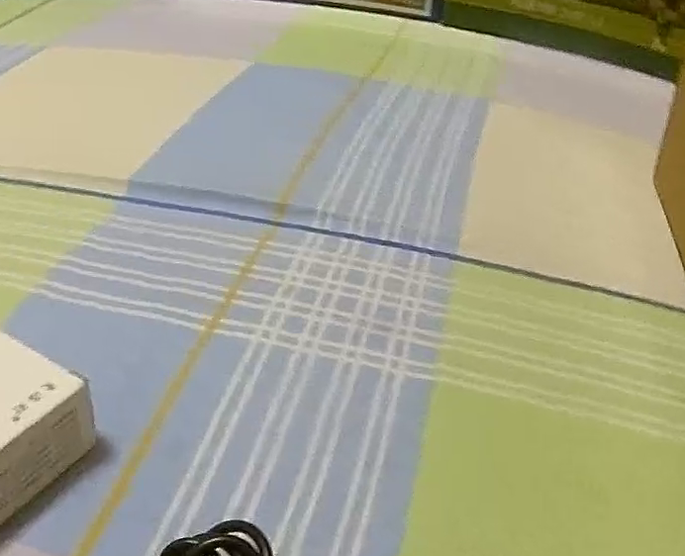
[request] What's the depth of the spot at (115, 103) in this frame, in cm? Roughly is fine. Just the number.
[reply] 39
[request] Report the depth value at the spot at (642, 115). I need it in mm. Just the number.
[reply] 462
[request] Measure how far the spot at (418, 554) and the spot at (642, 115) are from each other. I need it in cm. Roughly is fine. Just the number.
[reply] 38
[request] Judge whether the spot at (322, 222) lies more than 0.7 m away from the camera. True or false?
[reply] False.
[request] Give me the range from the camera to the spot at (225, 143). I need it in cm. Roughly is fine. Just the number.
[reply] 36
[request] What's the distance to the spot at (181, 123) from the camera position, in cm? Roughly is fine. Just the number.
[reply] 37
